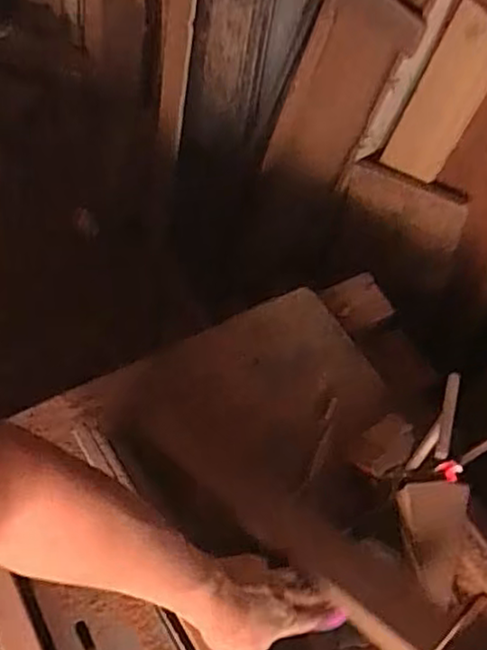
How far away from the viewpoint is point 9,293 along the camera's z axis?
1925mm

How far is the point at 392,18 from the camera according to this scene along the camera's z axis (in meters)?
1.134

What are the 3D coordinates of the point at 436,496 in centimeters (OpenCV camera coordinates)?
(21.3, 19.2, 76.6)

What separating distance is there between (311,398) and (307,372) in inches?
1.62

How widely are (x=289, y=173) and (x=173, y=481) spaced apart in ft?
2.806

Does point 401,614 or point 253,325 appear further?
point 253,325

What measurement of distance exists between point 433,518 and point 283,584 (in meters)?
0.212

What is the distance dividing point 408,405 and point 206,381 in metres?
0.273

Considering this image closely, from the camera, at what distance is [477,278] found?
1.227m

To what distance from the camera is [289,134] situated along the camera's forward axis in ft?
4.581

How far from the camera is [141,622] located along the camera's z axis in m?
0.726

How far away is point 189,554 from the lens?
0.517 meters

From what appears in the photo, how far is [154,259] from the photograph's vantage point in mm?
1799

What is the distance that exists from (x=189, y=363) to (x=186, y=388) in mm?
37

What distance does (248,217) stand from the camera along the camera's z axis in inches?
63.53

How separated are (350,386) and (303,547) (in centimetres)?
24.5

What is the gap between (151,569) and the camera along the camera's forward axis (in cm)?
47.7

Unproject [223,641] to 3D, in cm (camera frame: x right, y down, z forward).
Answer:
(-1.7, 27.1, 56.6)

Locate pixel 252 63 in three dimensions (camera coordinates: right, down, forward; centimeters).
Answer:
(1.4, -48.7, 140.1)
